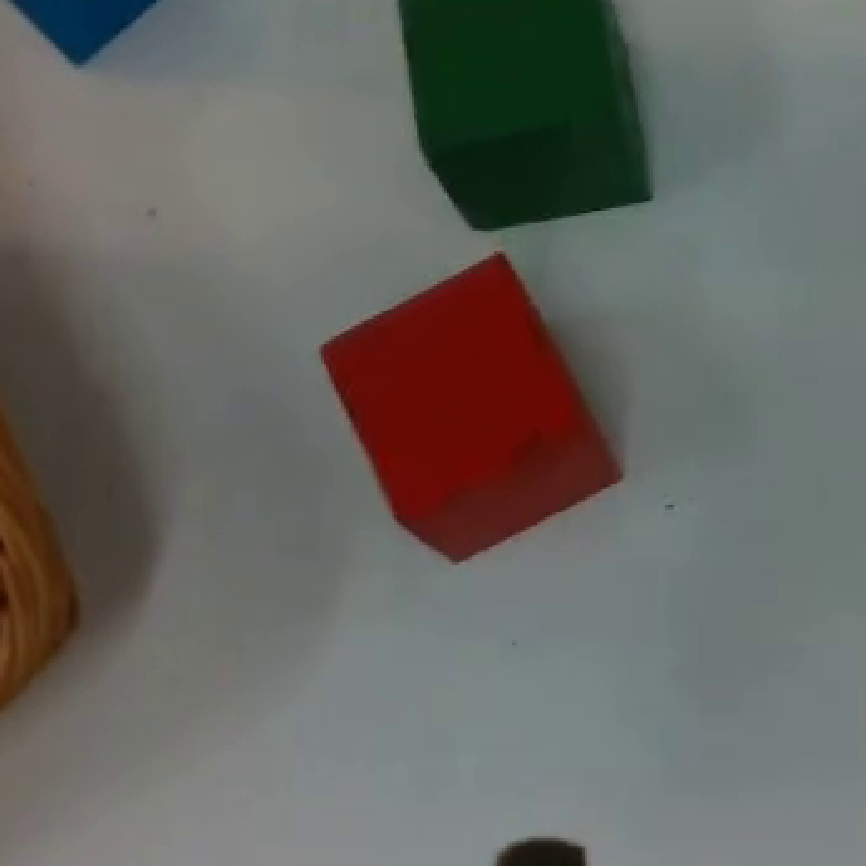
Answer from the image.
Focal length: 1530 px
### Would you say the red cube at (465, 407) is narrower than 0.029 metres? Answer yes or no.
No

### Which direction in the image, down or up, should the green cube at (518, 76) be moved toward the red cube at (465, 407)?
down

